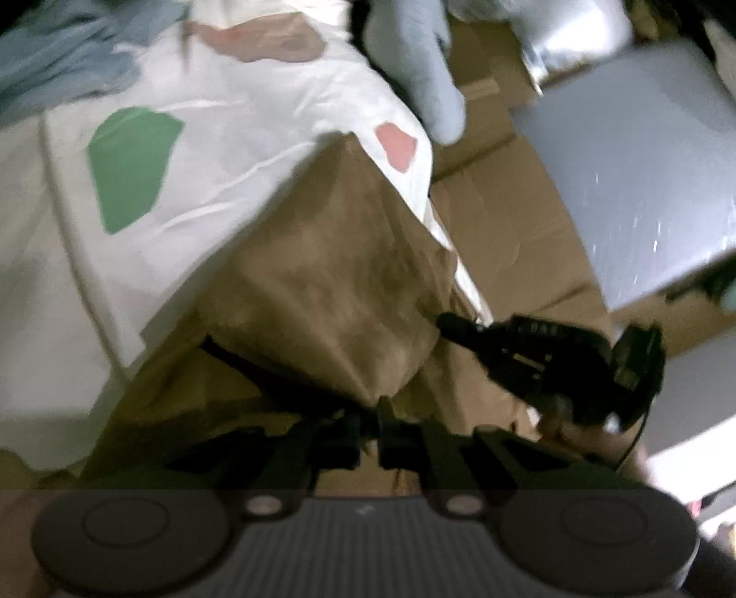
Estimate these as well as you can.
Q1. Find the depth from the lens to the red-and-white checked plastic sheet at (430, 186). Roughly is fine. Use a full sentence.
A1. There isn't a red-and-white checked plastic sheet in this view.

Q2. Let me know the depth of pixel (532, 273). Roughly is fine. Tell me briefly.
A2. It's 549 mm away.

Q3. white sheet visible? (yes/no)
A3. yes

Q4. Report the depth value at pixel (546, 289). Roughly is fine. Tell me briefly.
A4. I'd say 544 mm.

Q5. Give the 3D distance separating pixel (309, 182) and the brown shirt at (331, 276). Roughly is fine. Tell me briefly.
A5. It comes to 71 mm.

